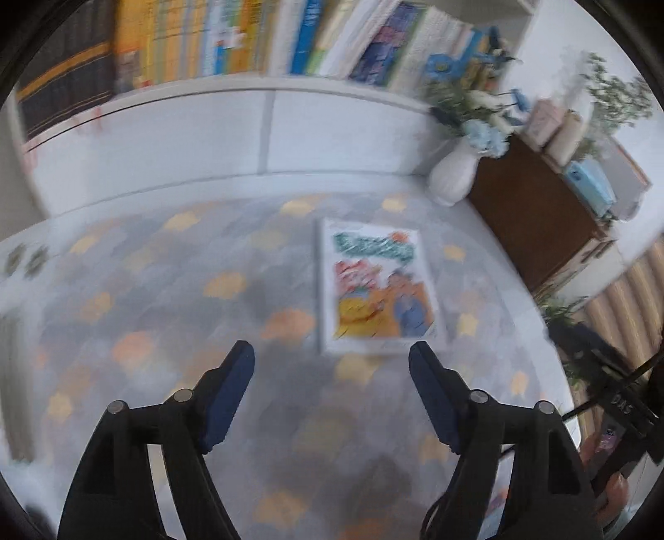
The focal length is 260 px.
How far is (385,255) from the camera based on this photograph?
371 mm

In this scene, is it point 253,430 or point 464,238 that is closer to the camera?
point 253,430

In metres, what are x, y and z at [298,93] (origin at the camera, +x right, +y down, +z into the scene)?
(-0.050, -0.294, 0.330)

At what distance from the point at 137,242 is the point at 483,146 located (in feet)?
2.016

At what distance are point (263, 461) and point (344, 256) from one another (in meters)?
0.276

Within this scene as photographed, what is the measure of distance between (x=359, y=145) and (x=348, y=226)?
198 millimetres

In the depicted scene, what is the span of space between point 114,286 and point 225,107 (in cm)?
30.9

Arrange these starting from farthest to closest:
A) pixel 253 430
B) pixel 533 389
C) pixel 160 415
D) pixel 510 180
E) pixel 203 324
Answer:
pixel 510 180
pixel 533 389
pixel 203 324
pixel 253 430
pixel 160 415

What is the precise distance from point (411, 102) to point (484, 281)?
0.370 metres

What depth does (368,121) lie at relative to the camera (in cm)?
41.2

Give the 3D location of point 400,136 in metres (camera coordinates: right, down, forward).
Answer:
(0.148, -0.293, 0.458)

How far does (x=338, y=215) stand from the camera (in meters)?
0.411

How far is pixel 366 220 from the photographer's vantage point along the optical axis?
16.60 inches

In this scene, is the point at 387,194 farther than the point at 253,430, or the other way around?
the point at 387,194

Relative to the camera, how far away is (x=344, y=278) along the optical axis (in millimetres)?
330

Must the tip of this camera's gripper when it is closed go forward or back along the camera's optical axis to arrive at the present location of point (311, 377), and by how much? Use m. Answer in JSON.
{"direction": "forward", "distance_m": 0.129}

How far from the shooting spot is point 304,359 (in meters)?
0.268

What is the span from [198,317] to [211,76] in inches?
14.27

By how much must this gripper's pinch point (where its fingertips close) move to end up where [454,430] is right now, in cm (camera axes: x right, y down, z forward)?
(3.9, 1.3, -6.8)

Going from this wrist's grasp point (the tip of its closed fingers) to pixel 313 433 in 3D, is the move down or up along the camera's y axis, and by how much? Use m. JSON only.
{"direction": "down", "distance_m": 0.125}

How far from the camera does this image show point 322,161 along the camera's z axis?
0.470 metres

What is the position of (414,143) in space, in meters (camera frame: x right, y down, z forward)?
(0.186, -0.293, 0.484)

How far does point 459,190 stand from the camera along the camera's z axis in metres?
0.474

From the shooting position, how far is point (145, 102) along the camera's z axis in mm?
237

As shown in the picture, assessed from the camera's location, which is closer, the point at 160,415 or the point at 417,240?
the point at 160,415

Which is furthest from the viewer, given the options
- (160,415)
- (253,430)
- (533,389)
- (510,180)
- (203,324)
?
(510,180)

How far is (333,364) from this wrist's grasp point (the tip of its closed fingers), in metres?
0.155
